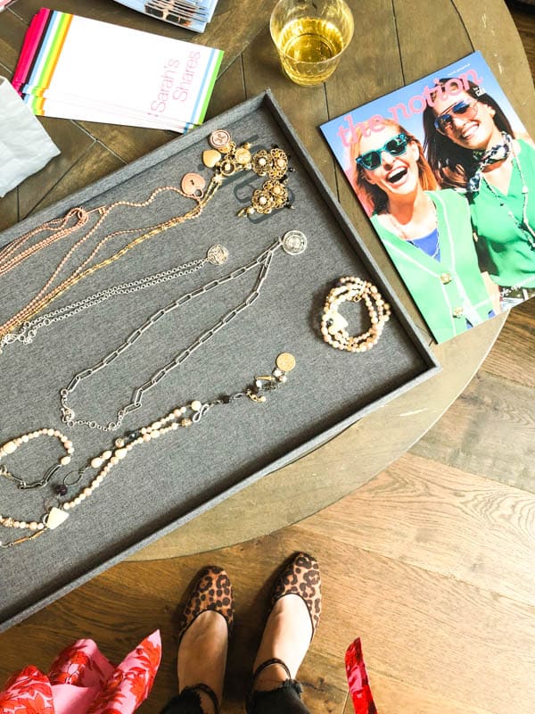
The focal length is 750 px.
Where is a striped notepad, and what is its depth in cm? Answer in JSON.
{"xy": [114, 74], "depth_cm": 84.5}
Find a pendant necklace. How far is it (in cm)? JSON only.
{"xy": [261, 261], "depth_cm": 82.4}
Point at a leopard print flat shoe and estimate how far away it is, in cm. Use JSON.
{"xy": [300, 585], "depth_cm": 119.0}
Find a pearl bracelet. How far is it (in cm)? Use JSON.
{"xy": [340, 322], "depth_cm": 81.1}
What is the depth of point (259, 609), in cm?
120.8
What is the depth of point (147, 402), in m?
0.81
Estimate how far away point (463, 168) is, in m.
0.85
